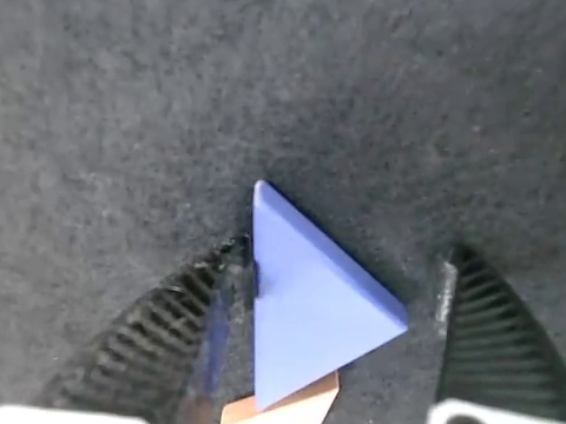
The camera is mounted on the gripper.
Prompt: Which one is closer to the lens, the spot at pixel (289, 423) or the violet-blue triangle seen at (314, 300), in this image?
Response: The violet-blue triangle seen at (314, 300).

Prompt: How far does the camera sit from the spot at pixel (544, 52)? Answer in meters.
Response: 0.089 meters.

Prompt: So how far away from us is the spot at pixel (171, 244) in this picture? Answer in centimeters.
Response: 11.9 centimeters.

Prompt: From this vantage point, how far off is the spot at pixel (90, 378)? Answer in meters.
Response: 0.087 meters.

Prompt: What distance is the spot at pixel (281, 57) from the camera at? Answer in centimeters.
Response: 9.3 centimeters.

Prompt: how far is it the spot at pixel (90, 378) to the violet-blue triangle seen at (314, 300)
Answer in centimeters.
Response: 5.0 centimeters.

